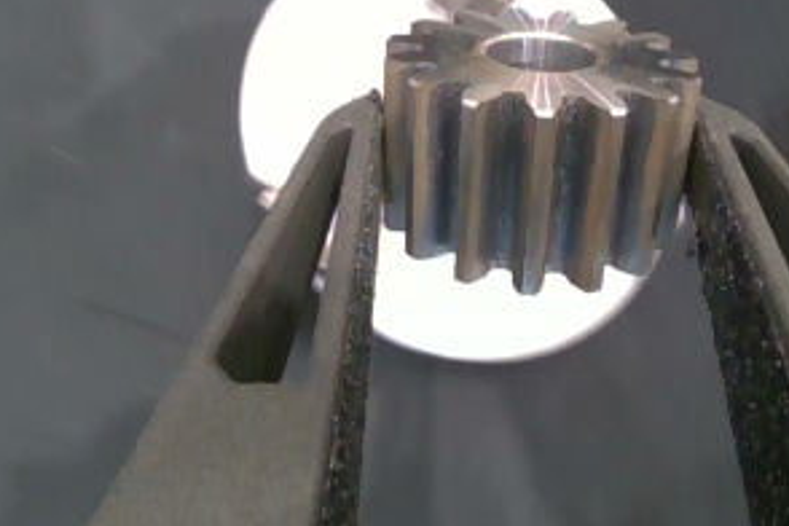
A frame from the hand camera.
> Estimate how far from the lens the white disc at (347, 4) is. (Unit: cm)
The white disc at (347, 4) sits about 27.1cm away.
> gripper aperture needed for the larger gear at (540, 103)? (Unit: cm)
Around 3.9cm, I'd say.
